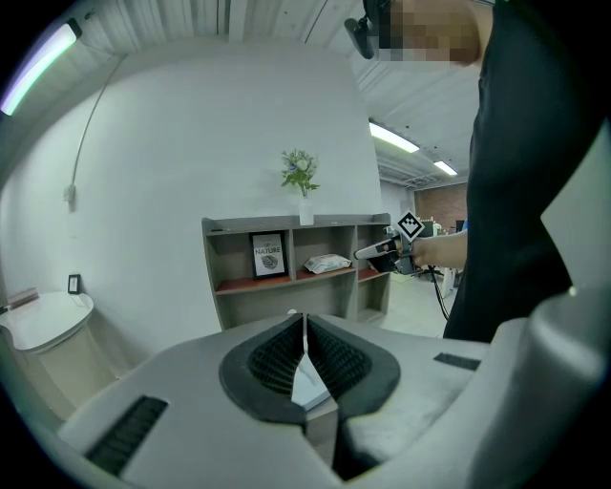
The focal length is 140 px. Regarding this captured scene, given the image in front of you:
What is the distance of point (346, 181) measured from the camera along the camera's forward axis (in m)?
0.763

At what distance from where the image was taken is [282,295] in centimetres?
68.6

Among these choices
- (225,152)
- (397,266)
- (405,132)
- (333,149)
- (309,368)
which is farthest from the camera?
(405,132)

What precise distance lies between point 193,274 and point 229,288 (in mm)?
208

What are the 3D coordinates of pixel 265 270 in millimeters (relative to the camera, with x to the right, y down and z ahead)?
(-171, 114, 609)

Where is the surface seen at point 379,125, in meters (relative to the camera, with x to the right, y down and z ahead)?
(0.908, -1.460, 1.352)

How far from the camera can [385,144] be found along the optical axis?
7.657 feet

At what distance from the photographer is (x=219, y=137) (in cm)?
52.2

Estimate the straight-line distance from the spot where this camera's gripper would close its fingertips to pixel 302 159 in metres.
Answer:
0.522

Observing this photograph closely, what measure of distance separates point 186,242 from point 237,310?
387 mm

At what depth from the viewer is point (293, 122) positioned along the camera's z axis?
633mm

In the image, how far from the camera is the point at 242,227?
591 millimetres

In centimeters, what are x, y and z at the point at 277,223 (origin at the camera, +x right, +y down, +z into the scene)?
(-12.7, -9.9, 64.5)

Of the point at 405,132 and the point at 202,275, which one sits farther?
the point at 405,132

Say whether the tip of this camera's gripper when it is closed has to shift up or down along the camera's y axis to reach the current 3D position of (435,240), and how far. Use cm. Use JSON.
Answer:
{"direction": "up", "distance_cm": 6.5}

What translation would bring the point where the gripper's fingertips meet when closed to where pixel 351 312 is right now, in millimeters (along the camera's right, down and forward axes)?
(247, 321, 618)

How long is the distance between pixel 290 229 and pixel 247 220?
20.9cm

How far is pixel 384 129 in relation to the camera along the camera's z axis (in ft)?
4.570

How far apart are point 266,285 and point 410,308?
2224 millimetres

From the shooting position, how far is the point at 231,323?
593 mm

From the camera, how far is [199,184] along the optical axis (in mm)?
518

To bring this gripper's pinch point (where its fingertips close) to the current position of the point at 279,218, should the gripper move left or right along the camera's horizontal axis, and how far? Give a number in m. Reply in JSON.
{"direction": "left", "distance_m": 0.127}

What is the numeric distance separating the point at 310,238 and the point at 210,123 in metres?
0.766

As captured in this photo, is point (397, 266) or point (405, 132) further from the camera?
point (405, 132)

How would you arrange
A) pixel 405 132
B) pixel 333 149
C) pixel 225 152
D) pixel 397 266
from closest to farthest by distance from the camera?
pixel 397 266
pixel 225 152
pixel 333 149
pixel 405 132

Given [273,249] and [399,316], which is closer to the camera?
[273,249]

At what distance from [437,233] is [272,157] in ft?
9.621
